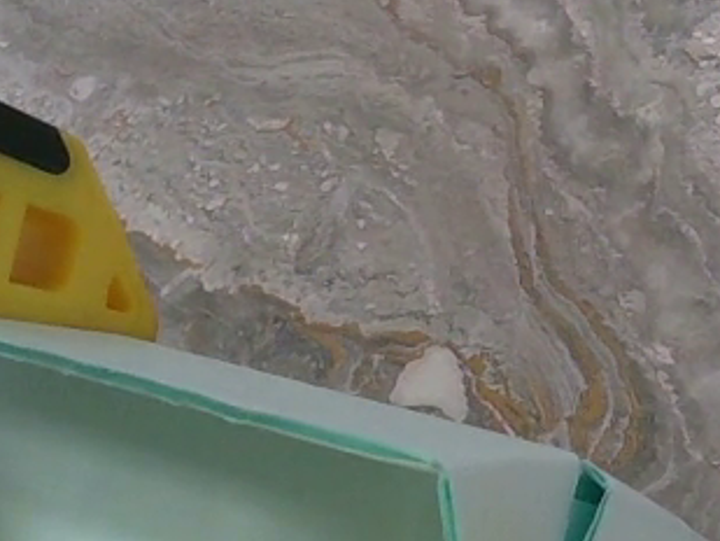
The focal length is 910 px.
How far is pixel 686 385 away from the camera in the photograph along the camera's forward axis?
0.200 meters

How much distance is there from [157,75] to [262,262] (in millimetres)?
90

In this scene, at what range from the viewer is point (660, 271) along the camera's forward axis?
0.213 m

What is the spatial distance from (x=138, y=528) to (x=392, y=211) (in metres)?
0.151

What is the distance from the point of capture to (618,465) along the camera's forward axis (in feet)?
0.654

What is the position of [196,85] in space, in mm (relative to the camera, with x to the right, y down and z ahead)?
(-52, -60, 310)

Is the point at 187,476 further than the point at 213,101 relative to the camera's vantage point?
No

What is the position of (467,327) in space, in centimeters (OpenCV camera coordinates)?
(2.8, 1.5, 23.1)

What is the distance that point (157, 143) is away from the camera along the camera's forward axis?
0.307 m

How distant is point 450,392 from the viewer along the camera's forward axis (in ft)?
0.740

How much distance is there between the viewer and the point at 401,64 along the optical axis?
276 mm

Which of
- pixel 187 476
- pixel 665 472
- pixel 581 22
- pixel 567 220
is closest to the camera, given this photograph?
pixel 187 476

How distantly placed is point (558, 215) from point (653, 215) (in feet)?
0.081

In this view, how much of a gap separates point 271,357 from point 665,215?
111mm

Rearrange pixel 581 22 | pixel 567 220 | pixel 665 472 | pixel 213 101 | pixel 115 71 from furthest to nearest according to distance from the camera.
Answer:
pixel 115 71, pixel 213 101, pixel 581 22, pixel 567 220, pixel 665 472

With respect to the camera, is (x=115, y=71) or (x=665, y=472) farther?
(x=115, y=71)

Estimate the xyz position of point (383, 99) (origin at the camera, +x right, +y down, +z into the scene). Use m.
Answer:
(0.008, -0.050, 0.273)

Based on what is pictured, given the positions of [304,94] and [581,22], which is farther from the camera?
[304,94]

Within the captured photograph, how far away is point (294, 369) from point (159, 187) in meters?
0.086

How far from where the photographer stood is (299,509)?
0.105 meters

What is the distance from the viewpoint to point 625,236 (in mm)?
221

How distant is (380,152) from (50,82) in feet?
0.468

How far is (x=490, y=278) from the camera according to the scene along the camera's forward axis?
0.234m
